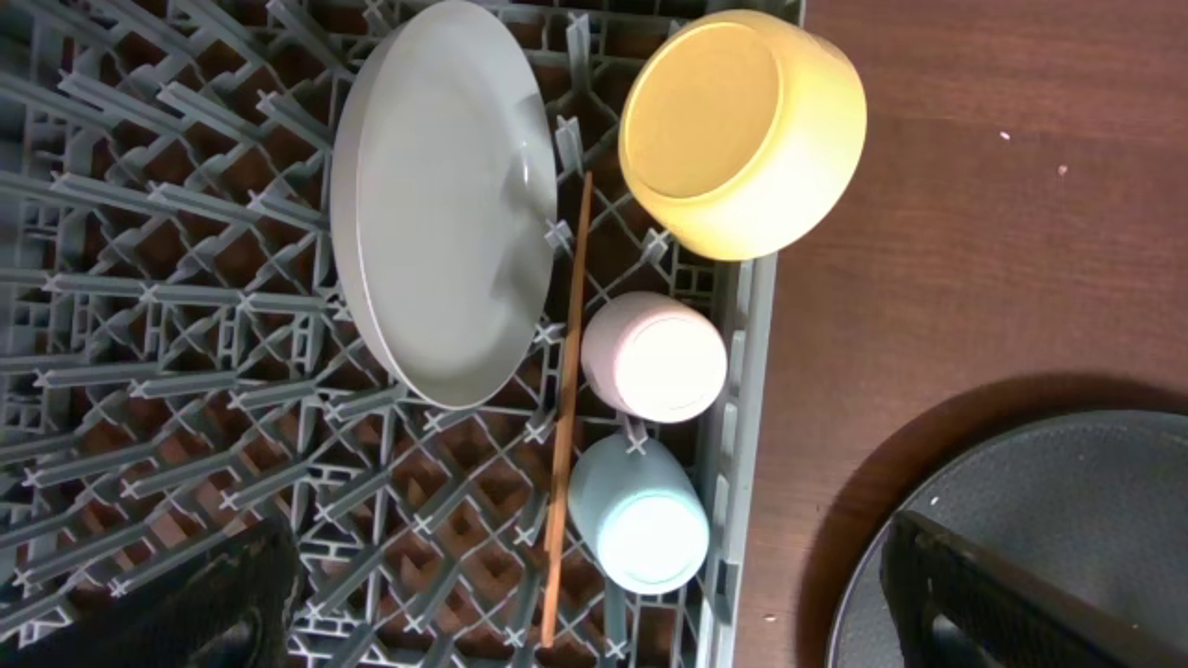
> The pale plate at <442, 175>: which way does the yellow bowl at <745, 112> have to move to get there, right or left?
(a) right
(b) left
b
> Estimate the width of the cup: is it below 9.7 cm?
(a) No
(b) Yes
b
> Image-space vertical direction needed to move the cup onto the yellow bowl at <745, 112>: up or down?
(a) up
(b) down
a
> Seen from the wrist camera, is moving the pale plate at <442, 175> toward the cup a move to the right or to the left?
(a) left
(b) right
b
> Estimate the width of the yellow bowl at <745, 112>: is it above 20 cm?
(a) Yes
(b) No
b
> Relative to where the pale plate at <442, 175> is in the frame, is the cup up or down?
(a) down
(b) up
a
